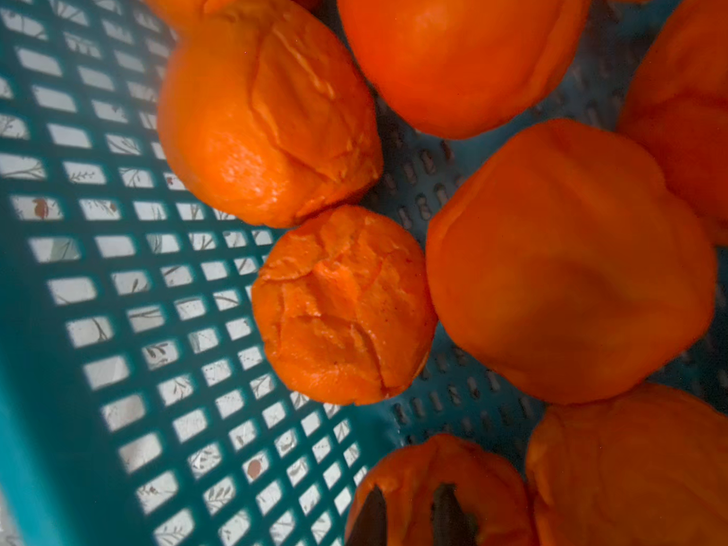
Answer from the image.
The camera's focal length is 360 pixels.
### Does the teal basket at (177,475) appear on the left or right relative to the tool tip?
left

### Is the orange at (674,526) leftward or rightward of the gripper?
Looks like right.

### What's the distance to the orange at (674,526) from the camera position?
Approximately 3.0 inches.

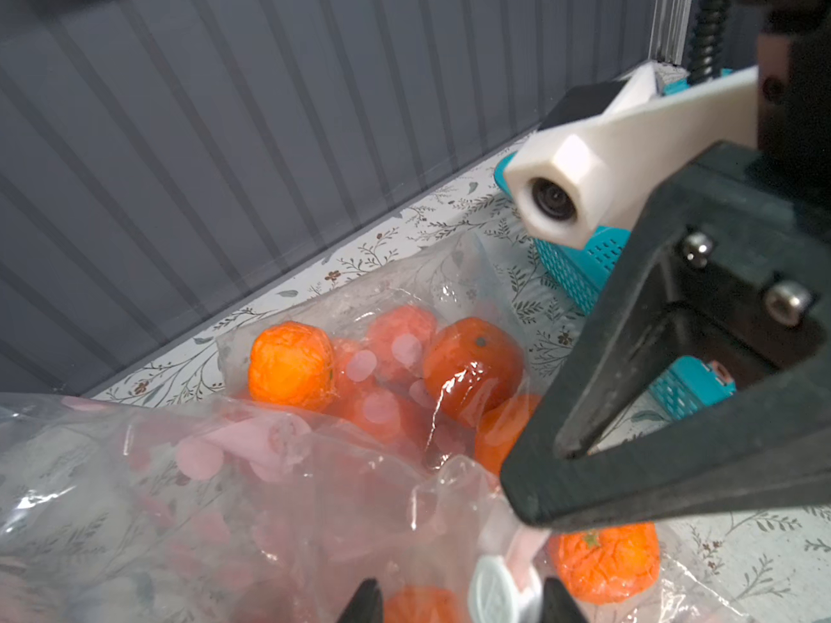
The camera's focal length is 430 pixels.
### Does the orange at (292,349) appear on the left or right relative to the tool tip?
left

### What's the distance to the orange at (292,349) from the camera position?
Approximately 11.3 inches.

